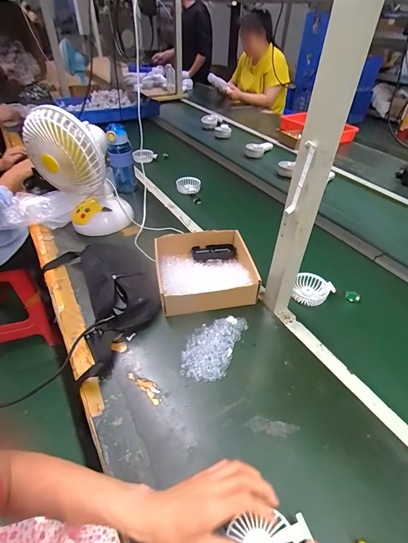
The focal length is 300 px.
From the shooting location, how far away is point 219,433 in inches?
18.53

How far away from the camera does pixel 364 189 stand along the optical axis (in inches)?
45.51

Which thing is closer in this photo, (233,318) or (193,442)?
(193,442)

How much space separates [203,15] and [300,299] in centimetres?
248.6

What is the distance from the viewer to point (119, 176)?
1.057 m

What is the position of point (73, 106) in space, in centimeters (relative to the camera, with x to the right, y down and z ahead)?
(-68.9, -87.8, 160.3)

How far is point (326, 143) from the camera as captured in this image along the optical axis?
1.426 ft

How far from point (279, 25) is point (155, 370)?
2110 mm

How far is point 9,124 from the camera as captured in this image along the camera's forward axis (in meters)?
1.492

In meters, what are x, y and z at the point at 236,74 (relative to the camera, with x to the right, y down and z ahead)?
(0.230, -1.372, 2.108)

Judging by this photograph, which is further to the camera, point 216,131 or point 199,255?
point 216,131

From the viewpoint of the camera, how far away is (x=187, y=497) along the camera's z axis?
0.338 metres

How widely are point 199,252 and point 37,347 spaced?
3.221 feet

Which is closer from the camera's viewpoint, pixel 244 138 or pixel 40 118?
pixel 40 118

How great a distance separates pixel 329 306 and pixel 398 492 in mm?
374

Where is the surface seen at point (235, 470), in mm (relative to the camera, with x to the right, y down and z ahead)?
(37, 235, 357)

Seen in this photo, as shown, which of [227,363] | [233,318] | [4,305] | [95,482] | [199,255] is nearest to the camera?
[95,482]

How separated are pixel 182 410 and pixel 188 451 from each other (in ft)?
0.195

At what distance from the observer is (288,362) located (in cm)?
56.1

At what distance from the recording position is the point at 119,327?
58.5 cm

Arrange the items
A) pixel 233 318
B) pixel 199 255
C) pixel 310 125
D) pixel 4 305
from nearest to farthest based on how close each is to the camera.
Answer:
pixel 310 125, pixel 233 318, pixel 199 255, pixel 4 305

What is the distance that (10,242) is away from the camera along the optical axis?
1.025 m

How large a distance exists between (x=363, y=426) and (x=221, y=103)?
2.394m
